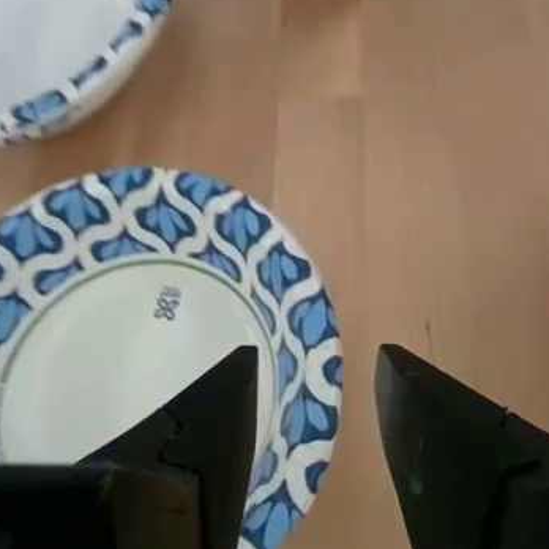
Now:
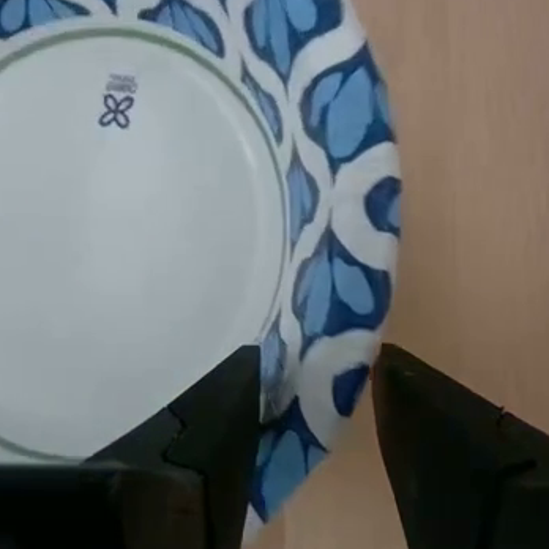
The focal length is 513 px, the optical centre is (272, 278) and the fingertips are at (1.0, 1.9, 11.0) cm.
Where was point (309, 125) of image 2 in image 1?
[292, 327]
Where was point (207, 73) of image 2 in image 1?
[228, 289]
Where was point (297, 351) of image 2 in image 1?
[284, 455]
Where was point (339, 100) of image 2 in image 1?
[309, 315]
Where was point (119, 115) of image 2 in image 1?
[167, 311]
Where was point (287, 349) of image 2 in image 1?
[278, 457]
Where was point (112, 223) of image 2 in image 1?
[152, 375]
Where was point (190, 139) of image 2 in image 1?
[211, 325]
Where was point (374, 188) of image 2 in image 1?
[328, 361]
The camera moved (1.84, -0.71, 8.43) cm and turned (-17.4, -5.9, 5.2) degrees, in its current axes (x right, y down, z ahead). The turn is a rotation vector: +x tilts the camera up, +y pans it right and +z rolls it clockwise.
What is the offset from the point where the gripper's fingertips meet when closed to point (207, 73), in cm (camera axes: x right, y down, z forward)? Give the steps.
Same point in image 1: (228, 289)
Lens distortion: small
Without the rotation = (228, 289) rotated by (17.4, 5.9, -5.2) degrees = (274, 131)
Shift in x = 274 − 207 = 67 px
Pixels from centre = 274 − 272 = 2 px
Depth = (focal length × move right − pixels from centre × move ahead) ÷ shift = (513 × 1.84 − 2 × 8.43) ÷ 67 = (943.92 − 16.86) ÷ 67 = 927.06 ÷ 67 = 13.8 cm
Right of the camera = (x − centre x) × depth ÷ focal length = (207 − 272) × 13.8 ÷ 513 = -1.7 cm
Down from the camera = (y − centre y) × depth ÷ focal length = (73 − 278) × 13.8 ÷ 513 = -5.5 cm
From the fingertips = (right, down, depth) − fingertips = (-1.7, -5.5, 13.8) − (1.0, 1.9, 11.0) = (-2.7, -7.4, 2.8) cm
Between the fingers? no
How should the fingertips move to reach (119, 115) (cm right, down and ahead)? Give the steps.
Same point in image 1: (167, 311)
Lens distortion: small
Without the rotation = (167, 311) rotated by (17.4, 5.9, -5.2) degrees = (216, 161)
Shift in x = 216 − 119 = 97 px
Pixels from centre = 216 − 272 = -56 px
Depth = (focal length × move right − pixels from centre × move ahead) ÷ shift = (513 × 1.84 − (-56) × 8.43) ÷ 97 = (943.92 − (-472.08)) ÷ 97 = 1416 ÷ 97 = 14.6 cm
Right of the camera = (x − centre x) × depth ÷ focal length = (119 − 272) × 14.6 ÷ 513 = -4.4 cm
Down from the camera = (y − centre y) × depth ÷ focal length = (115 − 278) × 14.6 ÷ 513 = -4.6 cm
From the fingertips = (right, down, depth) − fingertips = (-4.4, -4.6, 14.6) − (1.0, 1.9, 11.0) = (-5.4, -6.5, 3.6) cm
Between the fingers? no
